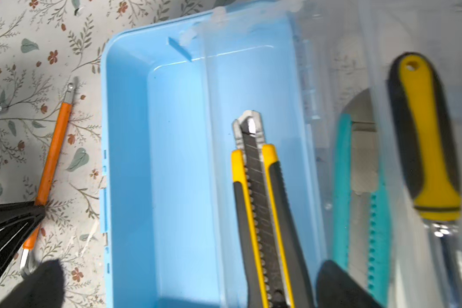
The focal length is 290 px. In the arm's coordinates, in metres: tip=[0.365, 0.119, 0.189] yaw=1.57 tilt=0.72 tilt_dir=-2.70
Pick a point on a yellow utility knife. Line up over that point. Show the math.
Yellow utility knife: at (266, 217)
Going straight down, the gripper lands at: (238, 225)
Gap right in the picture ≈ 0.017 m
Gap up in the picture ≈ 0.004 m
Picture right, in the arm's axes = (cos(yaw), sin(yaw)) = (cos(1.57), sin(1.57)) = (0.001, 1.000)
Picture up, in the arm's axes = (-sin(yaw), cos(yaw)) = (-1.000, 0.001)
Move = gap right × picture right + gap up × picture up = 0.017 × (0.001, 1.000) + 0.004 × (-1.000, 0.001) = (-0.004, 0.017) m
Goal = tip + move = (0.365, 0.119) + (-0.004, 0.017) = (0.361, 0.136) m
Length of the move = √((-0.004)² + 0.017²) = 0.017 m
Lined up before moving (within 0.02 m)? 0.017 < 0.02, so yes
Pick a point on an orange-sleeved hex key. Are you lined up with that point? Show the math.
Orange-sleeved hex key: at (54, 154)
Going straight down, the gripper lands at: (238, 225)
Gap right in the picture ≈ -0.223 m
Gap up in the picture ≈ 0.045 m
Picture right, in the arm's axes = (cos(yaw), sin(yaw)) = (cos(1.57), sin(1.57)) = (0.001, 1.000)
Picture up, in the arm's axes = (-sin(yaw), cos(yaw)) = (-1.000, 0.001)
Move = gap right × picture right + gap up × picture up = -0.223 × (0.001, 1.000) + 0.045 × (-1.000, 0.001) = (-0.045, -0.223) m
Goal = tip + move = (0.365, 0.119) + (-0.045, -0.223) = (0.320, -0.104) m
Length of the move = √((-0.045)² + (-0.223)²) = 0.227 m
Lined up (within 0.02 m)? 0.227 ≥ 0.02, so no
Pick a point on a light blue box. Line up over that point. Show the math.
Light blue box: at (163, 173)
Going straight down, the gripper lands at: (238, 225)
Gap right in the picture ≈ -0.090 m
Gap up in the picture ≈ 0.026 m
Picture right, in the arm's axes = (cos(yaw), sin(yaw)) = (cos(1.57), sin(1.57)) = (0.001, 1.000)
Picture up, in the arm's axes = (-sin(yaw), cos(yaw)) = (-1.000, 0.001)
Move = gap right × picture right + gap up × picture up = -0.090 × (0.001, 1.000) + 0.026 × (-1.000, 0.001) = (-0.026, -0.090) m
Goal = tip + move = (0.365, 0.119) + (-0.026, -0.090) = (0.339, 0.029) m
Length of the move = √((-0.026)² + (-0.090)²) = 0.094 m
Lined up before moving (within 0.02 m)? 0.094 ≥ 0.02, so no
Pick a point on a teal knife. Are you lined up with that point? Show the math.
Teal knife: at (358, 173)
Going straight down, the gripper lands at: (238, 225)
Gap right in the picture ≈ 0.067 m
Gap up in the picture ≈ 0.029 m
Picture right, in the arm's axes = (cos(yaw), sin(yaw)) = (cos(1.57), sin(1.57)) = (0.001, 1.000)
Picture up, in the arm's axes = (-sin(yaw), cos(yaw)) = (-1.000, 0.001)
Move = gap right × picture right + gap up × picture up = 0.067 × (0.001, 1.000) + 0.029 × (-1.000, 0.001) = (-0.029, 0.067) m
Goal = tip + move = (0.365, 0.119) + (-0.029, 0.067) = (0.336, 0.186) m
Length of the move = √((-0.029)² + 0.067²) = 0.073 m
Lined up (within 0.02 m)? 0.073 ≥ 0.02, so no
